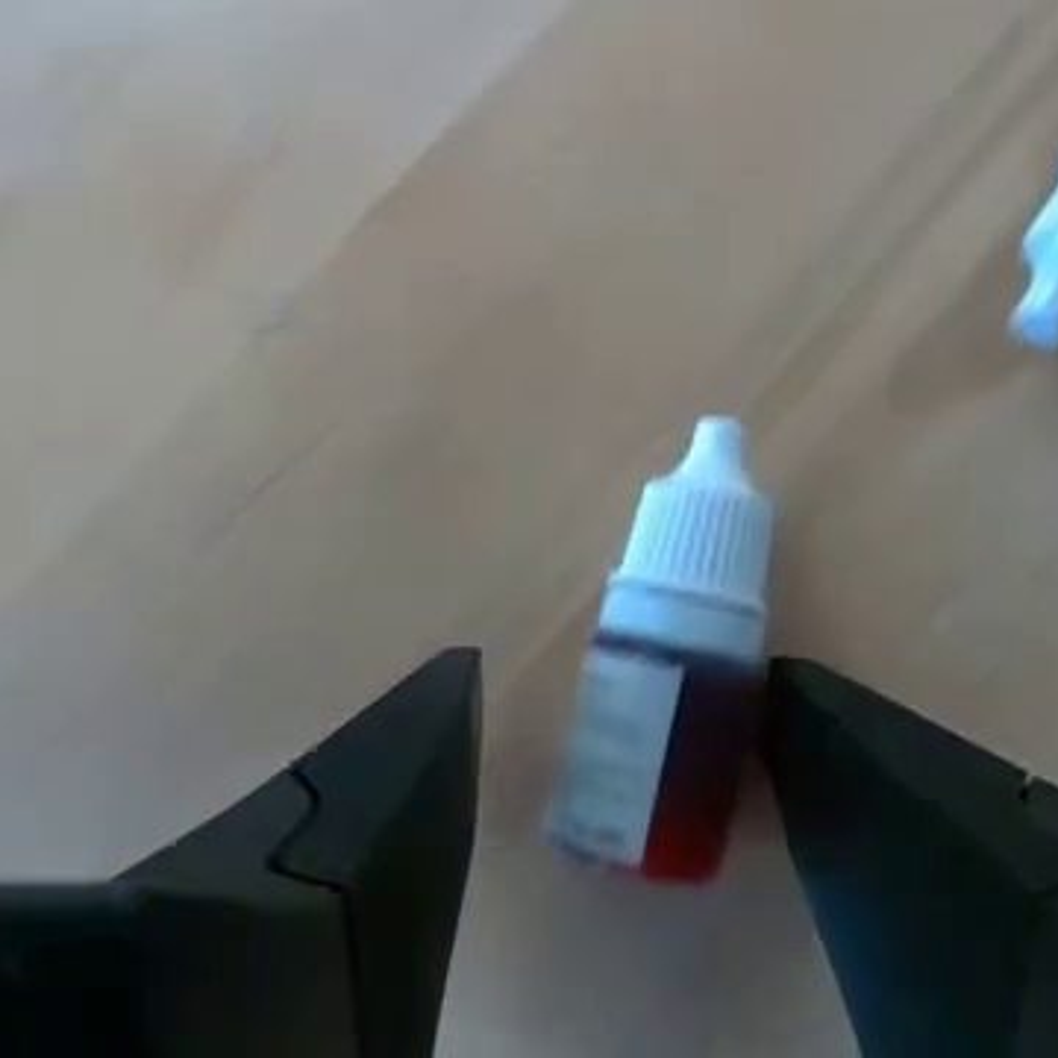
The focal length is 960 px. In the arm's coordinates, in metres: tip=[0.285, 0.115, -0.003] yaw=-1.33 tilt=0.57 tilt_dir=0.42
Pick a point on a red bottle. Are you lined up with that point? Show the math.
Red bottle: at (665, 706)
Where the gripper would land: (646, 702)
Offset right in the picture: about 0.003 m
Offset up in the picture: about -0.002 m
Picture right, in the arm's axes = (cos(yaw), sin(yaw)) = (cos(-1.33), sin(-1.33)) = (0.238, -0.971)
Picture up, in the arm's axes = (-sin(yaw), cos(yaw)) = (0.971, 0.238)
Move = offset right * picture right + offset up * picture up = 0.003 * (0.238, -0.971) + (-0.002) * (0.971, 0.238) = (-0.001, -0.003) m
Target = tip + move = (0.285, 0.115) + (-0.001, -0.003) = (0.284, 0.112) m
Distance to move = sqrt((-0.001)^2 + (-0.003)^2) = 0.003 m
Lined up (within 0.02 m)? 0.003 < 0.02, so yes
